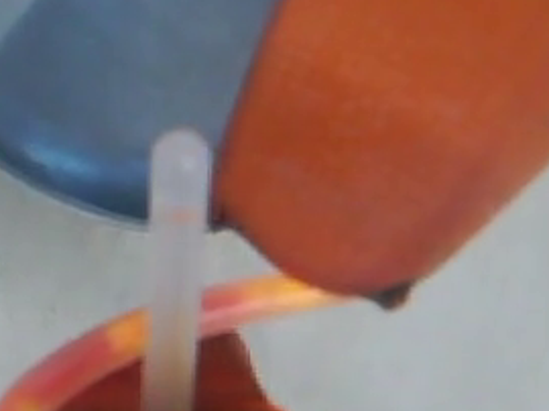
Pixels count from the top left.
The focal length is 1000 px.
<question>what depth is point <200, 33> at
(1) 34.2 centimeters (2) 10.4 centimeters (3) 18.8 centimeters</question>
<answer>1</answer>
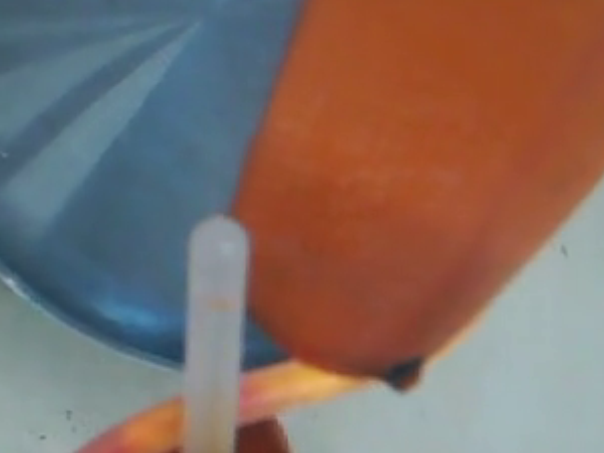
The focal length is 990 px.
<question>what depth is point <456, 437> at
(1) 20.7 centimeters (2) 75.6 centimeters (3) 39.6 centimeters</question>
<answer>3</answer>
